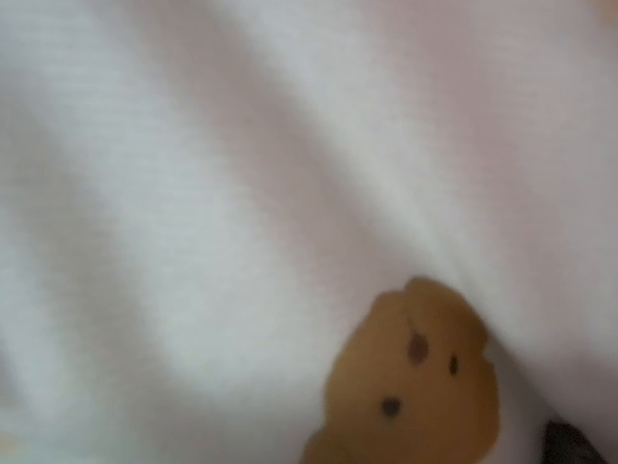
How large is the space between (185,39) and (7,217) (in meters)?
0.030

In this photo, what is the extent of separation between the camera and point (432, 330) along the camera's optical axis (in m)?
0.076

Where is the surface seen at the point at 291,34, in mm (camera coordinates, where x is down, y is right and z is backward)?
(-23, -2, -55)

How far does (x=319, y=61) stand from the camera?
5.6cm

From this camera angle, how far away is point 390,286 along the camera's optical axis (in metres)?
0.074

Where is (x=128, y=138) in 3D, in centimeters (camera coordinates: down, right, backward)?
(-1.1, -2.1, -6.0)

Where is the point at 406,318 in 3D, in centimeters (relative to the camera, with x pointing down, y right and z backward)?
(1.4, 1.8, -7.5)

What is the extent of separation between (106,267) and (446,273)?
52 millimetres

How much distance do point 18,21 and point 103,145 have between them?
0.015m

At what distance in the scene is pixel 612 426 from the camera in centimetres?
7.8

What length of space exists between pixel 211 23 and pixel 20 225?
0.034 metres

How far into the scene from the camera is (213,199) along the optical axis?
0.062 m

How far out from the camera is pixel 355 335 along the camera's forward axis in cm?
7.4

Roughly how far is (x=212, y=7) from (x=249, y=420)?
2.37 inches

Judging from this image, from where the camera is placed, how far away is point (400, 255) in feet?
0.236

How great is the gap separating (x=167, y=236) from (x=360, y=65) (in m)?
0.034

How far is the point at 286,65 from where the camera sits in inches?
2.23

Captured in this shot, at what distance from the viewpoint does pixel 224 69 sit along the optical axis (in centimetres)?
5.7
